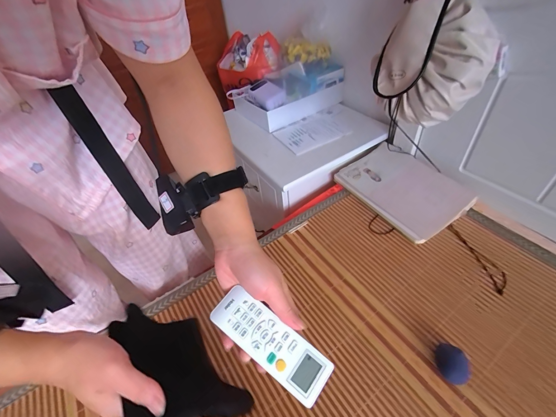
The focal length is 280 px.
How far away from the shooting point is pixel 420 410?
0.38 metres

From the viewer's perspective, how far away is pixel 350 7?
2.335ft

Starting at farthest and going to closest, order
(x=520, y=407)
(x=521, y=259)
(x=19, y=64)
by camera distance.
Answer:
(x=521, y=259) > (x=520, y=407) > (x=19, y=64)

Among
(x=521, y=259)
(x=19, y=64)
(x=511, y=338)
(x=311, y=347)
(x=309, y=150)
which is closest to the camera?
(x=19, y=64)

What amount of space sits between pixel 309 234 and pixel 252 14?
92.6 cm

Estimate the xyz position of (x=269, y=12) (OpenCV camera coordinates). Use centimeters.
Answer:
(-3.1, -70.0, 99.8)

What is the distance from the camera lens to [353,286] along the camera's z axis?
51.3 cm

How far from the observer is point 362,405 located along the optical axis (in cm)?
39.0

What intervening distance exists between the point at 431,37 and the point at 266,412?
2.148 ft

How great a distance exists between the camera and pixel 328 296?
50.3 centimetres

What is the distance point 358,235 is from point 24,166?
54.9 cm

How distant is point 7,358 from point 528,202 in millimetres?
773

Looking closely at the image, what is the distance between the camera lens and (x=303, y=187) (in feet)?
2.47

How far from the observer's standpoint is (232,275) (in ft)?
1.01

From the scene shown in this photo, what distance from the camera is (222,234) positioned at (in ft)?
1.01

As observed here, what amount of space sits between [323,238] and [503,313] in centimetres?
32.6

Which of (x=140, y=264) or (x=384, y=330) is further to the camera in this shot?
(x=140, y=264)

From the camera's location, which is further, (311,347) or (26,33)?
(311,347)

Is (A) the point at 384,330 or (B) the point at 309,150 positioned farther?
(B) the point at 309,150

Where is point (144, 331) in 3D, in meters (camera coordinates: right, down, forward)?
(-0.156, 0.143, 0.326)

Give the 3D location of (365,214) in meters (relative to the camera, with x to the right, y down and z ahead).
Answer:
(0.197, 0.014, 0.626)

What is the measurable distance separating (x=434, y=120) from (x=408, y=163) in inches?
7.64

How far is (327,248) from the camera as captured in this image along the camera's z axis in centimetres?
58.1
